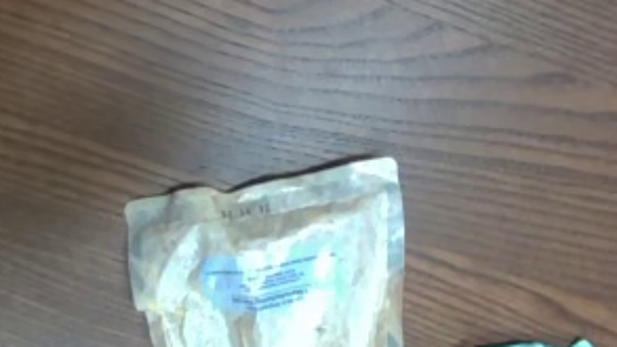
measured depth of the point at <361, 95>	39cm
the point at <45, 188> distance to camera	35cm
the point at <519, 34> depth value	40cm
